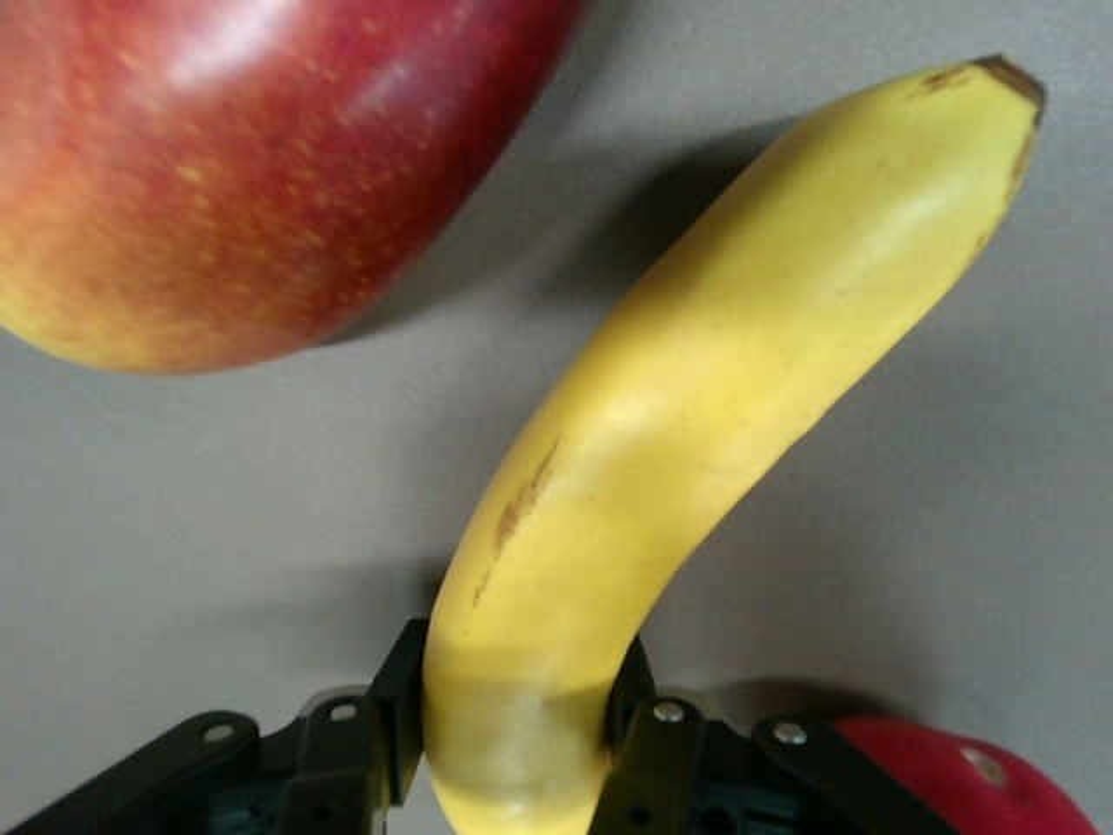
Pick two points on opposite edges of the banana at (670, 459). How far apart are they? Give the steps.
Physical size ~ 14.7 cm
Edge pixels: (438, 800), (938, 67)
Size in pixels = sqrt((938 - 438)**2 + (800 - 67)**2) = 887 px
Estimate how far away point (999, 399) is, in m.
0.144
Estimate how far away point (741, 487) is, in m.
0.106
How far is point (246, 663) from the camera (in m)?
0.167
